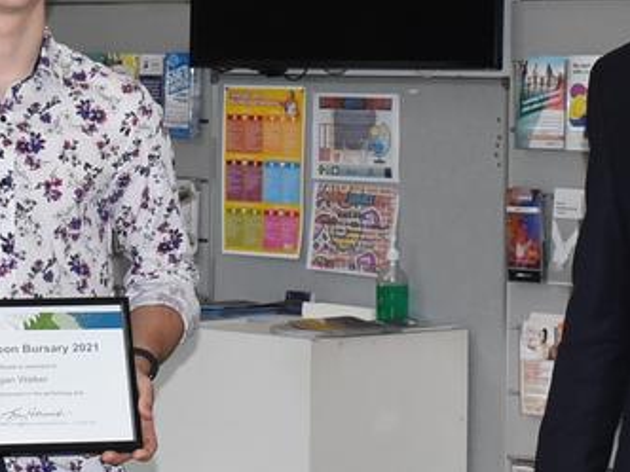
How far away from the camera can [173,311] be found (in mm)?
2408

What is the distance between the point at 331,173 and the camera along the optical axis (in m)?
4.62

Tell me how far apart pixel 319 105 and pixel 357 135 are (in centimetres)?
14

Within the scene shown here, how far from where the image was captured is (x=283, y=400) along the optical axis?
4.17m

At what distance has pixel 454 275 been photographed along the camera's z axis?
441 cm

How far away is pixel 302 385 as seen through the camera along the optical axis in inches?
163

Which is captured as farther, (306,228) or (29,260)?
(306,228)

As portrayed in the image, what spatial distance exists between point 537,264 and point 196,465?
36.7 inches

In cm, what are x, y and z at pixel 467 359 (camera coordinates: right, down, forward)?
(36, 29, 436)

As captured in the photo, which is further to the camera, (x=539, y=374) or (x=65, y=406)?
(x=539, y=374)

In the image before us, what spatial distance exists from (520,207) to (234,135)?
35.1 inches

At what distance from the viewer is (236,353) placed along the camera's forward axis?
14.0 feet

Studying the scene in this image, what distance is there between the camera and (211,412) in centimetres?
431

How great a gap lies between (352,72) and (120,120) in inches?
85.4

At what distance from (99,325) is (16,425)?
0.15 meters

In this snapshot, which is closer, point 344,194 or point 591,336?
point 591,336

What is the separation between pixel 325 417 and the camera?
414 cm

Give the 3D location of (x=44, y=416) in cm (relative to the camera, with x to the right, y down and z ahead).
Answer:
(-33, 22, 223)

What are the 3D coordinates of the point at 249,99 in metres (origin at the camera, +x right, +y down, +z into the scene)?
(-0.17, -0.35, 4.75)

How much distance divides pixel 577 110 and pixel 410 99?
0.47m

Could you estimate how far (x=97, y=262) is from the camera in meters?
2.36
